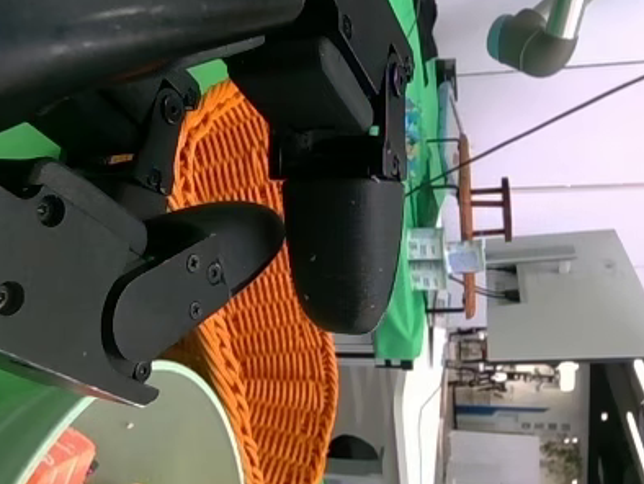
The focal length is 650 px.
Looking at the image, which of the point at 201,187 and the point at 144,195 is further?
the point at 201,187

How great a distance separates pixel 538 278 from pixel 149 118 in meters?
1.49

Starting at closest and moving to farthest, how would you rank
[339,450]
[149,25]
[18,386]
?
[149,25]
[18,386]
[339,450]

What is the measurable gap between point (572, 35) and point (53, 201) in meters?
1.45

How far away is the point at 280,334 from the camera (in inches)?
19.81

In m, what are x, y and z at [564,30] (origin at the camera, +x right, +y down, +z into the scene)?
(0.520, -0.453, 1.342)

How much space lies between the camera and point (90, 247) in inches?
3.63

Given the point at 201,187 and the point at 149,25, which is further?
the point at 201,187

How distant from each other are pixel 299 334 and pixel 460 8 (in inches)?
62.54

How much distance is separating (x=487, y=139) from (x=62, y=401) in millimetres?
2026

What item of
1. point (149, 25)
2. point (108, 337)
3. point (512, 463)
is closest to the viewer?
point (149, 25)

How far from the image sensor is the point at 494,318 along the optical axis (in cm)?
143.3

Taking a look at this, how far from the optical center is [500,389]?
5.55 meters

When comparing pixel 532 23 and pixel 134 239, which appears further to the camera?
pixel 532 23

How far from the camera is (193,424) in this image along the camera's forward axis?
29.0cm

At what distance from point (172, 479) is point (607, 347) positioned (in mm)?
1163

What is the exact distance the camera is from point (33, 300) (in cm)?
8.4

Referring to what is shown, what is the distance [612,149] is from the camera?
76.23 inches

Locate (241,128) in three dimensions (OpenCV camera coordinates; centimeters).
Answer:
(-5.5, -7.8, 43.4)

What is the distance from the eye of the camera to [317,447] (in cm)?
48.3

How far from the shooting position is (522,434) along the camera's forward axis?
559.5cm

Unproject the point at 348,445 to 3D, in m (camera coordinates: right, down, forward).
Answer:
(0.074, 0.557, 1.818)

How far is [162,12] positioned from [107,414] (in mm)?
248
